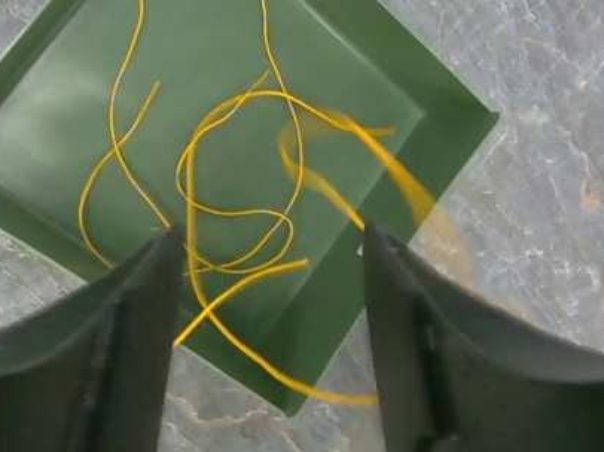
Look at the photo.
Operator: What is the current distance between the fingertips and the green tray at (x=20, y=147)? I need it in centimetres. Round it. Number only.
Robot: 18
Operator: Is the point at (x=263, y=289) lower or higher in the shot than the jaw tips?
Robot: lower
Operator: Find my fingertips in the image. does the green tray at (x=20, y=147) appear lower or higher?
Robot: higher
